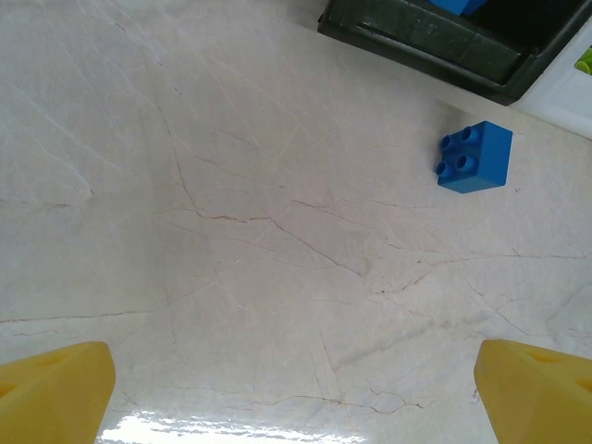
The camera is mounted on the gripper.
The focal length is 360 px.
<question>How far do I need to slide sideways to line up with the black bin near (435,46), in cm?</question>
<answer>Just about 7.1 cm right.</answer>
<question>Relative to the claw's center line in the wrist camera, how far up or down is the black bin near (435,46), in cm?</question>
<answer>The black bin near (435,46) is 7.3 cm up.</answer>
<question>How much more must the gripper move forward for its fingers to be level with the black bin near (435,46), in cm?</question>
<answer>12.9 cm more.</answer>
